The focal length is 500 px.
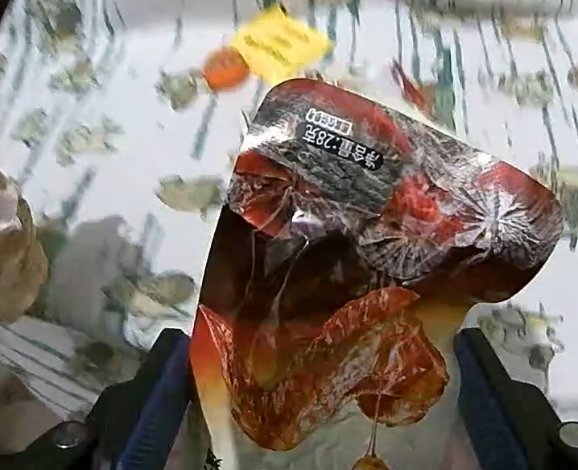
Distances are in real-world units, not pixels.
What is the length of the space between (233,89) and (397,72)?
11.2 centimetres

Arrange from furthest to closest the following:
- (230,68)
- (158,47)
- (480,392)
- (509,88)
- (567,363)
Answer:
1. (158,47)
2. (230,68)
3. (509,88)
4. (567,363)
5. (480,392)

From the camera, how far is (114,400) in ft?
0.292

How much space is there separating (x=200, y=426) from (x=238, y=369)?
0.057 feet

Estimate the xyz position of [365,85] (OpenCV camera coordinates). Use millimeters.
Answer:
(50, -99, 313)

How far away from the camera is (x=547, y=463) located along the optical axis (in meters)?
0.067

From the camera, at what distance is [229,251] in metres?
0.102

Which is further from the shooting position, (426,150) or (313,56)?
(313,56)

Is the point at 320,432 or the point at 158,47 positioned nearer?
the point at 320,432

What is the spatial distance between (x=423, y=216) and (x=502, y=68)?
267 mm

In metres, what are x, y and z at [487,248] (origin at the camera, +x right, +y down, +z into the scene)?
(0.042, 0.003, 0.098)

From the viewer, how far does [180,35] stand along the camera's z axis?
365 mm

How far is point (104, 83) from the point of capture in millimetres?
350

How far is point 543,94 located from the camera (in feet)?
0.960

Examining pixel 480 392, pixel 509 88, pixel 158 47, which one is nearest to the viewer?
pixel 480 392

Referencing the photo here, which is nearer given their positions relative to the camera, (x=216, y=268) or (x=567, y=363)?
(x=216, y=268)

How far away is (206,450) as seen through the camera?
0.346 feet

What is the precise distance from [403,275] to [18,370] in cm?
39.3

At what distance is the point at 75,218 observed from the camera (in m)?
0.290

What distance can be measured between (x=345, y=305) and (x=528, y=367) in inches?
6.19

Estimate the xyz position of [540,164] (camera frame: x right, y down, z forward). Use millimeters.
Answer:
(150, -41, 266)

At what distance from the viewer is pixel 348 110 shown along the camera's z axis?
9.9 cm

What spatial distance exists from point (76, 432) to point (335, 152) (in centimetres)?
7.3
